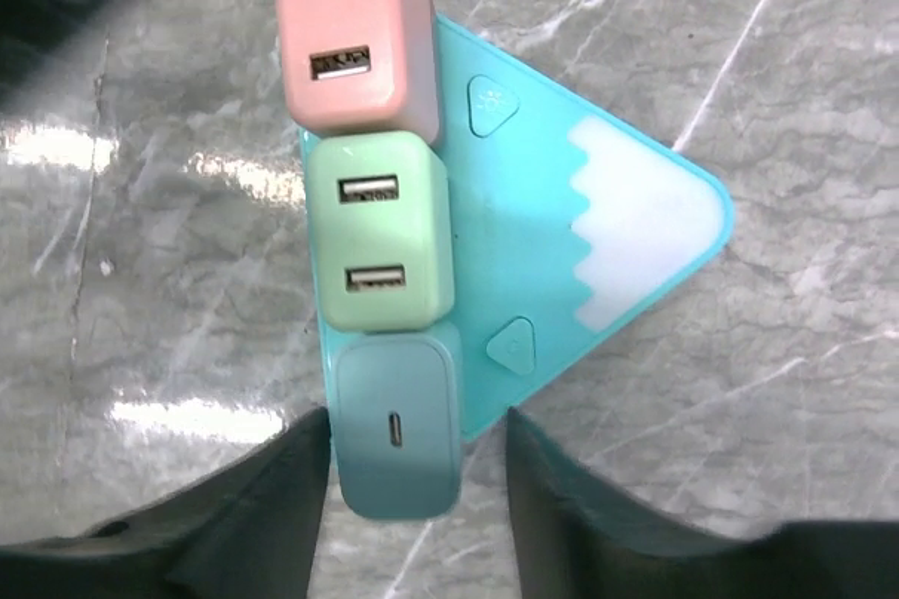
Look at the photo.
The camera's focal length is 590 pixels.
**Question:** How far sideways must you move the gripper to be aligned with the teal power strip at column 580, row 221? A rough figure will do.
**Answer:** It's 4 centimetres to the right.

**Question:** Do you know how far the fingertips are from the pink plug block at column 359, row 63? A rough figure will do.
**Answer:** Looks like 8 centimetres.

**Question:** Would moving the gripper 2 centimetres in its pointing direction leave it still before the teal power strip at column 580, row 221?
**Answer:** Yes

